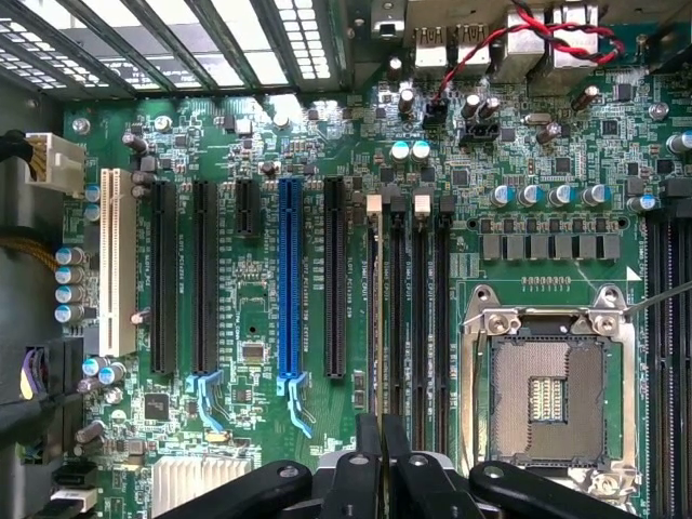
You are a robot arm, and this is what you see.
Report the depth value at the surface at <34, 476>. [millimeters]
199 mm.
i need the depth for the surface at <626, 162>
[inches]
7.5 in.
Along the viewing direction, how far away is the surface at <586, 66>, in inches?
6.5 in.
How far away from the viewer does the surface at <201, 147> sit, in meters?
0.206 m.
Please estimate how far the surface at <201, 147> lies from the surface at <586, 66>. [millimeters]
170 mm.
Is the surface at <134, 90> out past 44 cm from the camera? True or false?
False.
